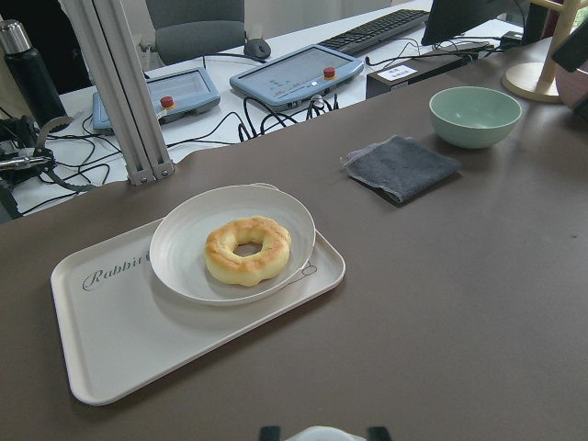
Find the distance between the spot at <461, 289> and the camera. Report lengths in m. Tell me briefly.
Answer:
Approximately 0.468 metres.
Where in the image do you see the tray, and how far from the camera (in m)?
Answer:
<119, 348>, 0.440 metres
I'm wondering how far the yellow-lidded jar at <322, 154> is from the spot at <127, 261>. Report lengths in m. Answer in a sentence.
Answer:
I can't see the yellow-lidded jar here.
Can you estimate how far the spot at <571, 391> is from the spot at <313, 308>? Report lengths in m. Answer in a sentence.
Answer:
The distance is about 0.248 metres.
